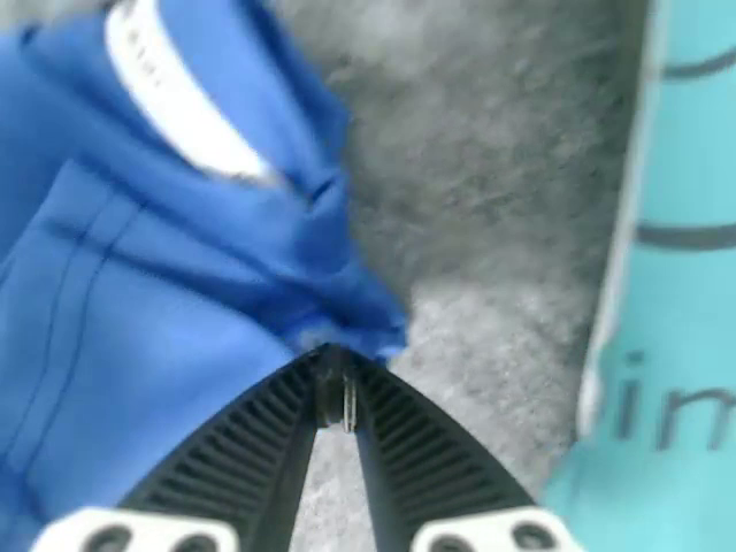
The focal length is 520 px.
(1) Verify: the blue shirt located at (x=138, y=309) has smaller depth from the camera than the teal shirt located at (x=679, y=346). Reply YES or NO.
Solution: NO
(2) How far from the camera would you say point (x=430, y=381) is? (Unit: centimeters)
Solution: 15 centimeters
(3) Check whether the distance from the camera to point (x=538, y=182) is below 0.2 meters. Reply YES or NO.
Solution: YES
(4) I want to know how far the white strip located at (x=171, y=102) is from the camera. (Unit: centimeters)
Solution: 11 centimeters
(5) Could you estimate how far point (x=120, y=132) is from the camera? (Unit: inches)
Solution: 5 inches
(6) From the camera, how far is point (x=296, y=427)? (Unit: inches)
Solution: 4 inches
